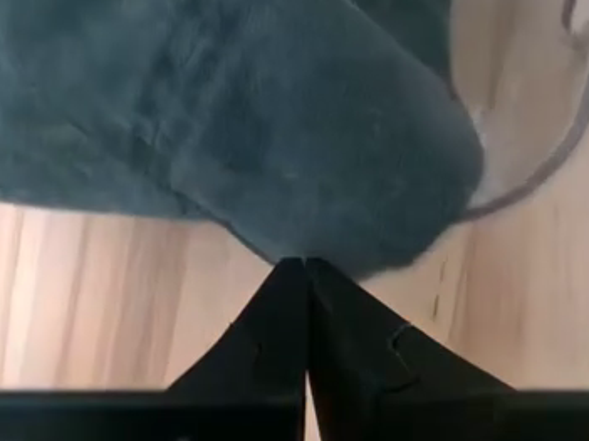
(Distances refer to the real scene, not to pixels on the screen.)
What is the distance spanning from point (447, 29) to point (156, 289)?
15.0 cm

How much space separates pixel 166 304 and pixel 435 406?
18.5 cm

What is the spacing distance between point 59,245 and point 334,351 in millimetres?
193

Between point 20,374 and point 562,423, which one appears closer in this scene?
point 562,423

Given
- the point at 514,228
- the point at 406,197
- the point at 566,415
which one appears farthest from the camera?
the point at 514,228

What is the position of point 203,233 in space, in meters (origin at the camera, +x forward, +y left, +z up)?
(0.218, 0.037, -0.005)

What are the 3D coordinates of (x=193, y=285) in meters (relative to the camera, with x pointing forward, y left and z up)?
(0.218, 0.041, -0.026)

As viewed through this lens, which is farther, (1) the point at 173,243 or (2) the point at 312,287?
(1) the point at 173,243

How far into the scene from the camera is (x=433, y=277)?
0.197m

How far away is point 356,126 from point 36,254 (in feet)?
0.578

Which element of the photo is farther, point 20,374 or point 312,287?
point 20,374

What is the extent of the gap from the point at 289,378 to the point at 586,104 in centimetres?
17.2

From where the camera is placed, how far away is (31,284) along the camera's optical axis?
23.6 cm

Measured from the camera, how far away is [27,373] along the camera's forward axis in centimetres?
23.2

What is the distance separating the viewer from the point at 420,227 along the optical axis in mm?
131

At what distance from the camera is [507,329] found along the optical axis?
7.48 inches

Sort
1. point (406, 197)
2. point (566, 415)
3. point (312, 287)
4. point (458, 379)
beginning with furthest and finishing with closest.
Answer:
point (406, 197)
point (312, 287)
point (458, 379)
point (566, 415)

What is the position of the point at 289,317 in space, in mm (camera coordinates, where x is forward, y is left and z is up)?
(78, 1, -14)

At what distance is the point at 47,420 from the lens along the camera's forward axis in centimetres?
3.4

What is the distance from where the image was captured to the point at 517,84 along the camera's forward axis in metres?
0.195

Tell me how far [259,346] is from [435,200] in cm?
7.5

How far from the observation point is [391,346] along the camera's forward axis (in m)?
0.070

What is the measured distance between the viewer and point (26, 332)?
234 millimetres
